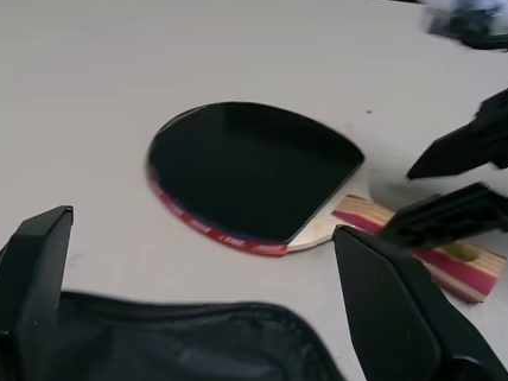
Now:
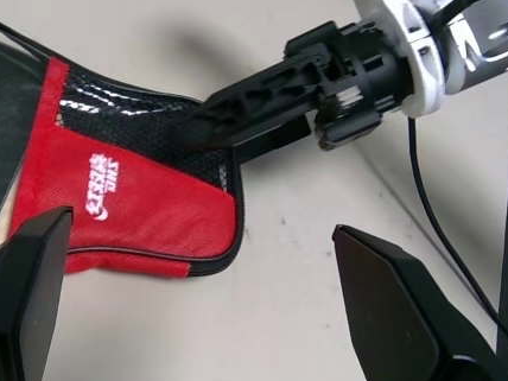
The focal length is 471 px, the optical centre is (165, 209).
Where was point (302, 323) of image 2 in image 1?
out of view
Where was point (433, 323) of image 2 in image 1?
on the gripper
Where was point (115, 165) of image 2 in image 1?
out of view
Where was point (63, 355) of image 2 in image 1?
out of view
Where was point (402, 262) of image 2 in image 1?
on the gripper
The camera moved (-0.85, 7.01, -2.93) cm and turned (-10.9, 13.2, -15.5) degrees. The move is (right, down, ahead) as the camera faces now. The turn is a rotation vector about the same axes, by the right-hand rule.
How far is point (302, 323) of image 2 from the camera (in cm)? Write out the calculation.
Same point in image 1: out of view, so can't triangulate
Depth by eye ≈ 25.5 cm
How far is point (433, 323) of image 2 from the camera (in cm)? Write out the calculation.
Same point in image 1: it moves with the camera, so can't triangulate
Depth by eye ≈ 8.3 cm
